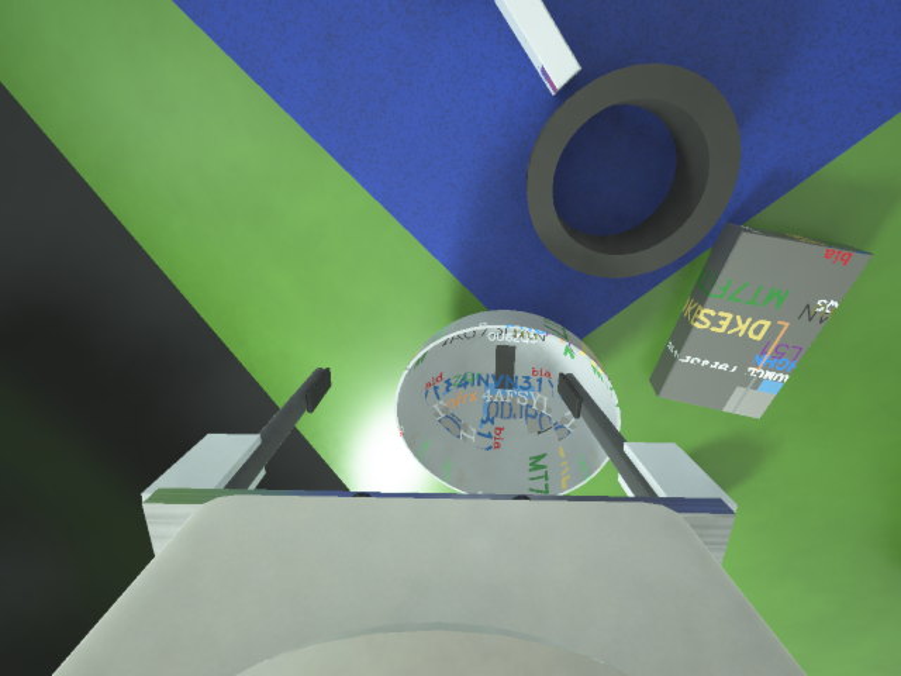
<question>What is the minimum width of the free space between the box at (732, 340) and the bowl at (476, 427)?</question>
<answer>Around 49 mm</answer>
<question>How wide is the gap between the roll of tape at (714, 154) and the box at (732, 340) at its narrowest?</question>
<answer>Around 28 mm</answer>
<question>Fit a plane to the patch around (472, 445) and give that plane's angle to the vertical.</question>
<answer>Around 27°</answer>
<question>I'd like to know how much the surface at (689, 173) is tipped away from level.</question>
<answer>Around 90°</answer>
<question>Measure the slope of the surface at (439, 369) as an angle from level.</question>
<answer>Around 50°</answer>
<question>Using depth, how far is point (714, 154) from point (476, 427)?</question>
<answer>Around 238 mm</answer>
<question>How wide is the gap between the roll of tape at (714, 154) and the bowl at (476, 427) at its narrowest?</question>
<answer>Around 34 mm</answer>
